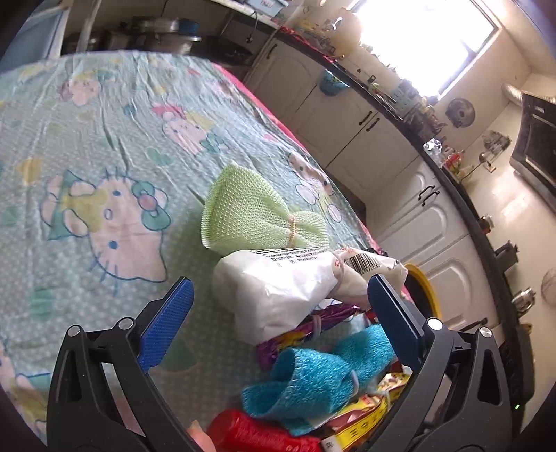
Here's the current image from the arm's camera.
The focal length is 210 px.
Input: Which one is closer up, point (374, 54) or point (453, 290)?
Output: Pretty sure it's point (453, 290).
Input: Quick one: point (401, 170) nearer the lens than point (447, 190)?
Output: No
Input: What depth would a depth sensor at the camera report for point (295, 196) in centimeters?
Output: 26.5 centimetres or so.
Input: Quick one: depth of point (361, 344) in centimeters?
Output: 15.4 centimetres from the camera.
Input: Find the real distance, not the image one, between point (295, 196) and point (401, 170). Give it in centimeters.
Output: Estimated: 137.8 centimetres.
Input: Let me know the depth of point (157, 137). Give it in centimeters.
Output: The depth is 19.4 centimetres.
